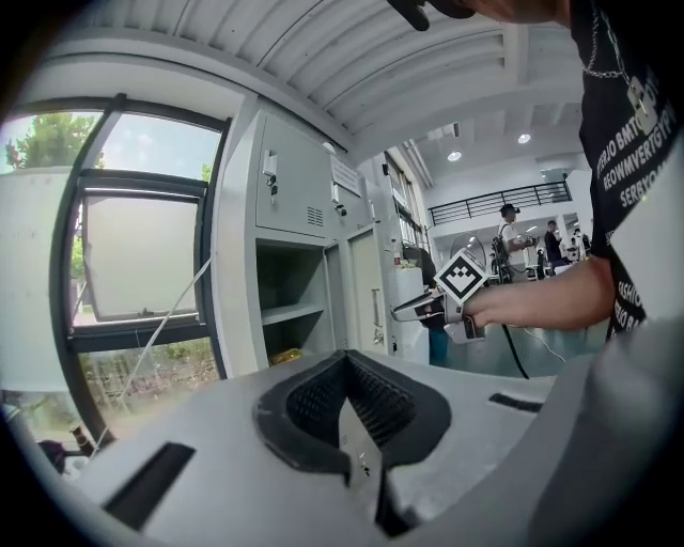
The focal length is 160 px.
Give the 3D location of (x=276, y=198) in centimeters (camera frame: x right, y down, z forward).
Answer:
(-19.6, -21.5, 42.3)

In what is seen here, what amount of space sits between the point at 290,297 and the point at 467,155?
7.79 meters

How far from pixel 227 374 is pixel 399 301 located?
117.6cm

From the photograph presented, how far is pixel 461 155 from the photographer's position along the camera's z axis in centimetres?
459.1

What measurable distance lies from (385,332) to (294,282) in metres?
0.47

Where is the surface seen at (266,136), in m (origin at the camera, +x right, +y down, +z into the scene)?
(-0.249, -0.438, 0.398)

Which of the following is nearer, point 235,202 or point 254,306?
point 254,306

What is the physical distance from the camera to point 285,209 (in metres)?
0.45

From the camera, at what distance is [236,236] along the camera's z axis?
389 millimetres

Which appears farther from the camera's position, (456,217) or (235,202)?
(456,217)

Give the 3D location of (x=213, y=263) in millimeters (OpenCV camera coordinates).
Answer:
(-700, -47, 725)

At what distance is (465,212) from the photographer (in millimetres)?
5198

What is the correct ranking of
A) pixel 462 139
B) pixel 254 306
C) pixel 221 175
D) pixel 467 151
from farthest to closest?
pixel 467 151, pixel 462 139, pixel 221 175, pixel 254 306

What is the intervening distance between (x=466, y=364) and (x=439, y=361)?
301 mm

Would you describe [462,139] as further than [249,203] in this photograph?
Yes

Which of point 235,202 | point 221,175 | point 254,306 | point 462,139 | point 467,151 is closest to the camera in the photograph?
point 254,306

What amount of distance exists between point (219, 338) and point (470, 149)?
7898 mm

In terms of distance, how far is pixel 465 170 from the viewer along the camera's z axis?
15.858 feet

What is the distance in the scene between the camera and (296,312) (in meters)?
0.46

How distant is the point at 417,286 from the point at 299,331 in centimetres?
97.2

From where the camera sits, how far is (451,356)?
4.966ft

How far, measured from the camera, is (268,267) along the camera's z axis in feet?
2.64

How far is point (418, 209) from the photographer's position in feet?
18.03
